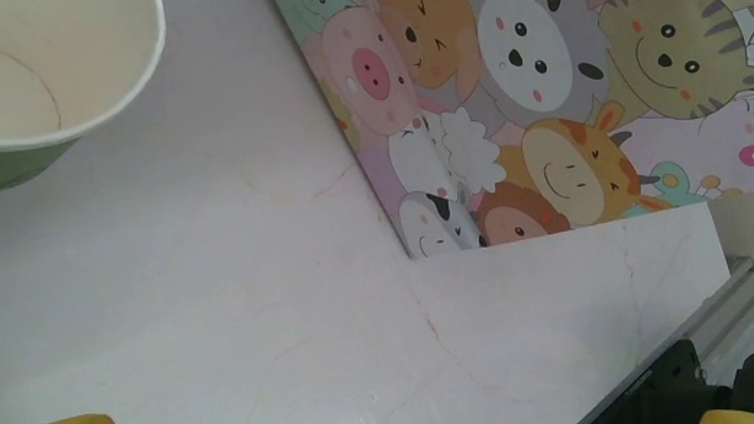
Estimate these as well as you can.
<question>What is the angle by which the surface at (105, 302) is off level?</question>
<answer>0 degrees</answer>
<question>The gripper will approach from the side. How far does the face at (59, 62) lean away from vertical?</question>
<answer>4 degrees</answer>
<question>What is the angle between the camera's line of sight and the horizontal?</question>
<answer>52 degrees</answer>
